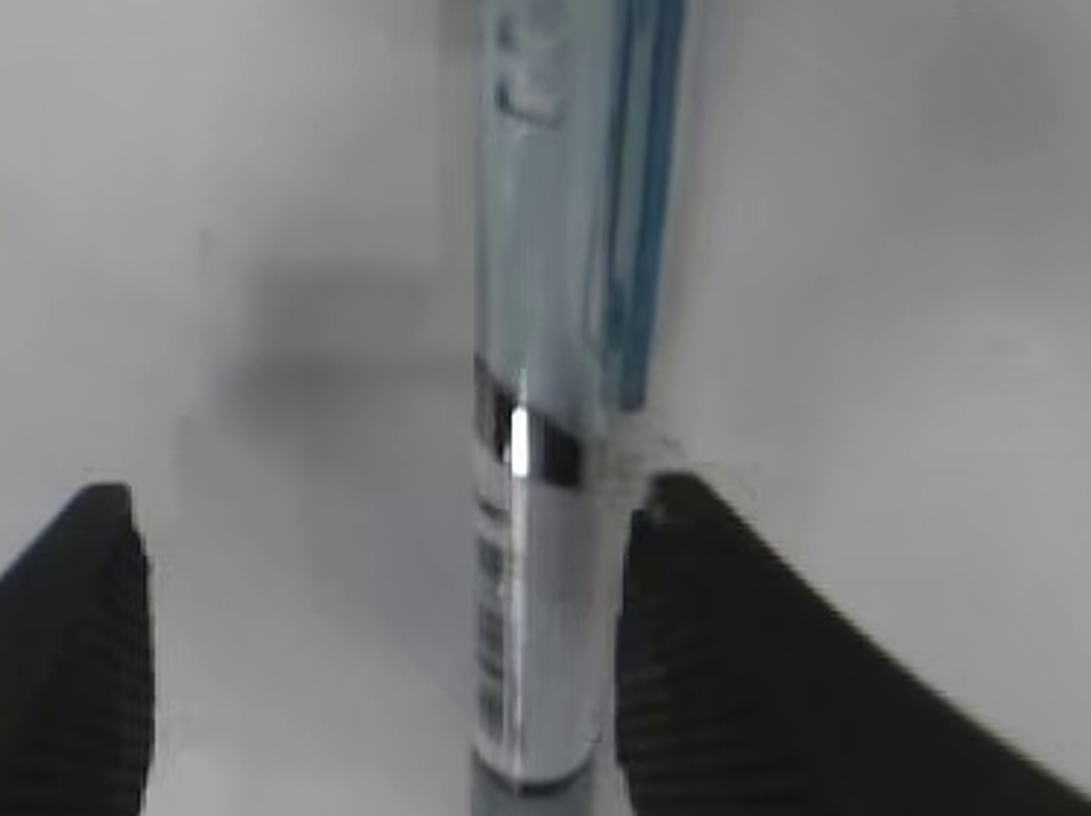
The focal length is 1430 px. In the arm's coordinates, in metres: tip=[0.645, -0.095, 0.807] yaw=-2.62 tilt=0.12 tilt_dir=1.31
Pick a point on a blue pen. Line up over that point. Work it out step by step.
Blue pen: at (539, 422)
Going straight down, the gripper lands at: (386, 432)
Error right in the image ≈ 0.013 m
Error up in the image ≈ 0.008 m
Image right, in the arm's axes = (cos(yaw), sin(yaw)) = (cos(-2.62), sin(-2.62)) = (-0.867, -0.498)
Image up, in the arm's axes = (-sin(yaw), cos(yaw)) = (0.498, -0.867)
Move = error right · image right + error up · image up = 0.013 · (-0.867, -0.498) + 0.008 · (0.498, -0.867) = (-0.007, -0.013) m
Target = tip + move = (0.645, -0.095) + (-0.007, -0.013) = (0.638, -0.108) m
Distance to move = √((-0.007)² + (-0.013)²) = 0.015 m
Already lined up (within 0.02 m)? 0.015 < 0.02, so yes
